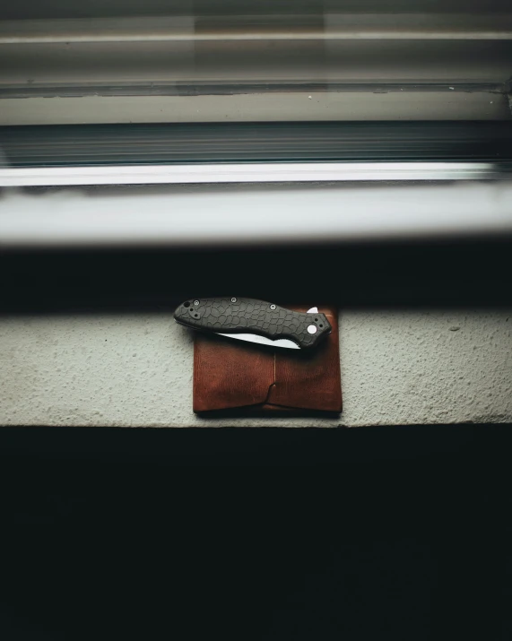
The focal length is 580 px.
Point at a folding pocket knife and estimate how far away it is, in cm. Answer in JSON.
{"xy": [255, 321], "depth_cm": 41.3}
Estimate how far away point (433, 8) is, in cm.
32.5
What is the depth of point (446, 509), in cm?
52.2
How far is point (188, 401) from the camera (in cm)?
42.7
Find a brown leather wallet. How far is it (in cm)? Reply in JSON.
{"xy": [267, 375], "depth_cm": 41.8}
